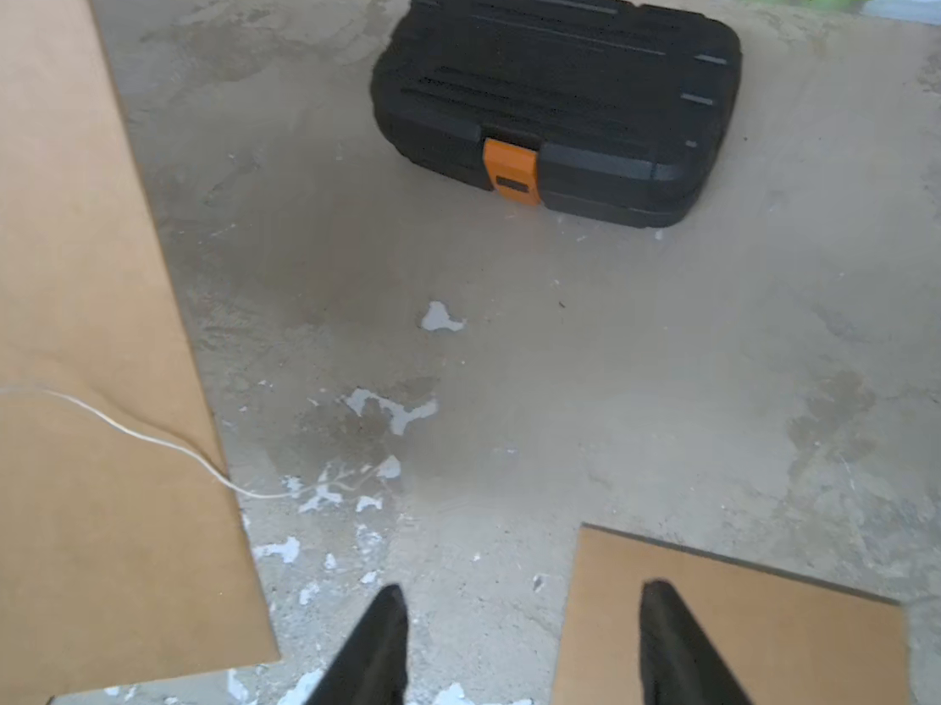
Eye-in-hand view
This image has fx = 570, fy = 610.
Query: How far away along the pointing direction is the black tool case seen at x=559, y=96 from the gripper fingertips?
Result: 13.3 in or so.
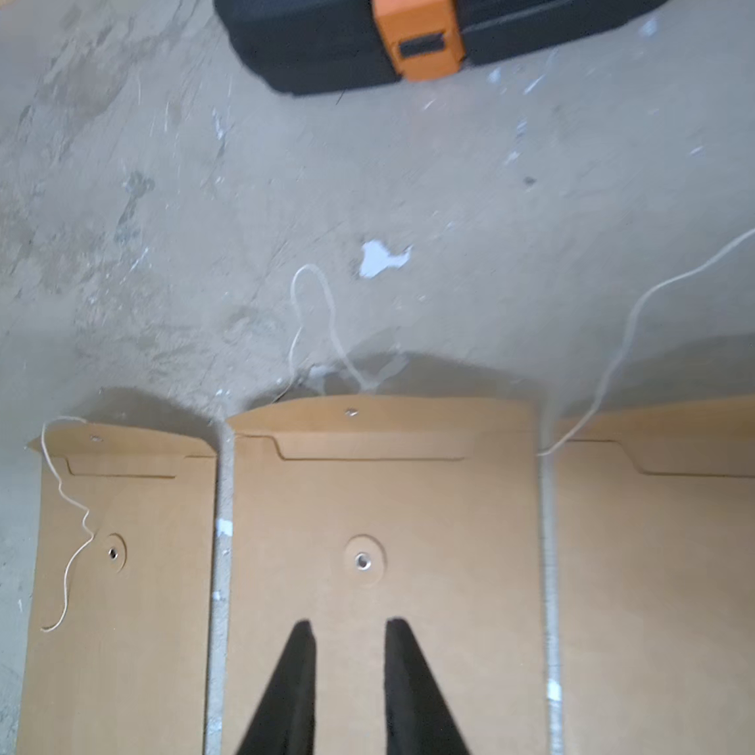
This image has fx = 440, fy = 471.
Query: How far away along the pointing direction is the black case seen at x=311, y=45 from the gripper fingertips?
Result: 9.4 in or so.
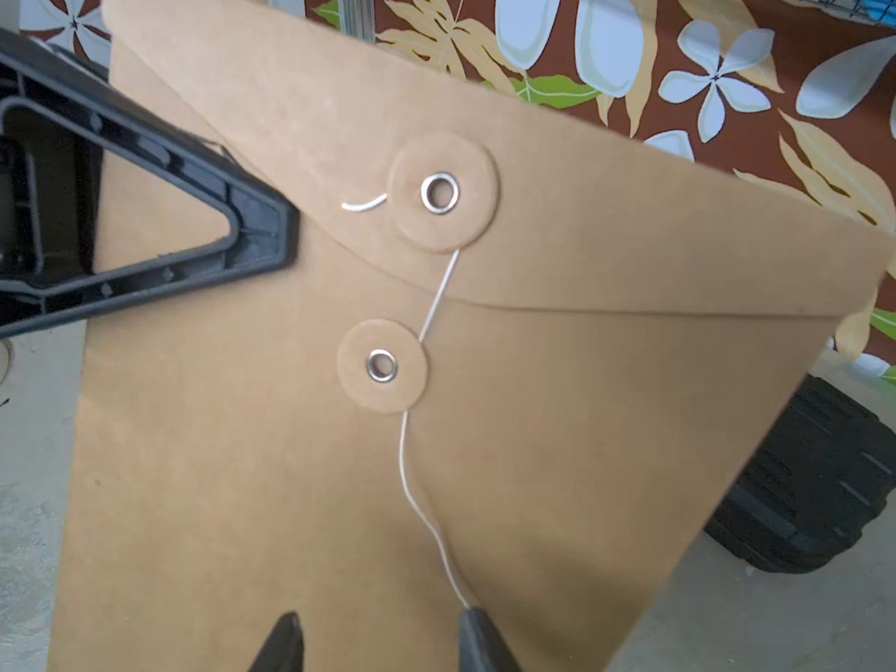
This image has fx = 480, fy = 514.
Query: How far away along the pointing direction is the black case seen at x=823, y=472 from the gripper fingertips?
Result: 8.5 in or so.
